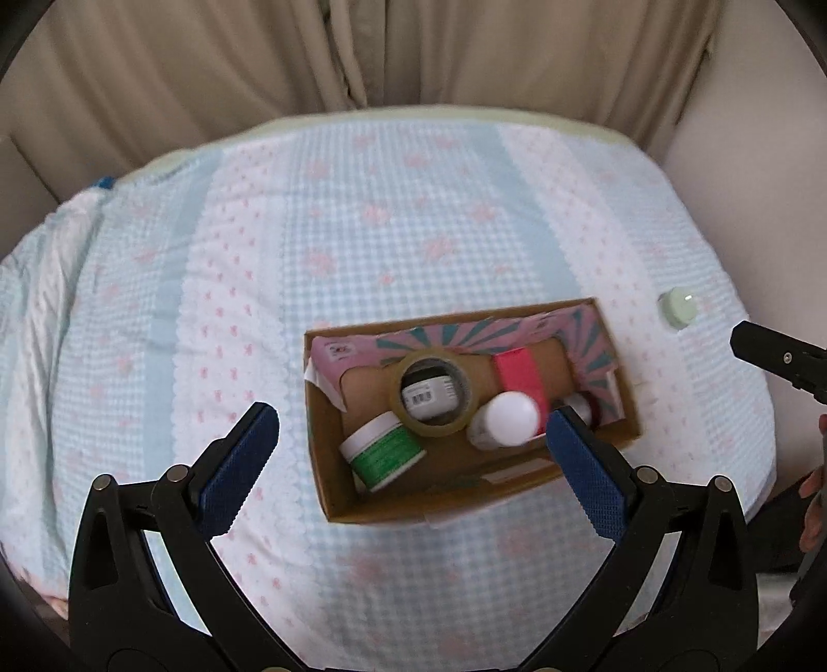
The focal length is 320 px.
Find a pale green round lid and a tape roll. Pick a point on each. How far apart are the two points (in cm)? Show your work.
Pale green round lid: pixel (678, 306), depth: about 40.8 cm
Tape roll: pixel (455, 421), depth: about 30.9 cm
Offset across the image: about 43.8 cm
Depth offset = 40.8 - 30.9 = 9.9 cm
Straight-line distance = sqrt(offset across the image^2 + depth offset^2) = sqrt(43.8^2 + 9.9^2) = 44.9 cm
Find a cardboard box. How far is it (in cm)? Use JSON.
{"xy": [458, 474], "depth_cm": 31.5}
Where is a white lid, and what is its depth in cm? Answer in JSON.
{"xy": [383, 423], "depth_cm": 27.3}
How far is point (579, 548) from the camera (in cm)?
27.4
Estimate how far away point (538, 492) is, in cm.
31.1
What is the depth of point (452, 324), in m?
0.295
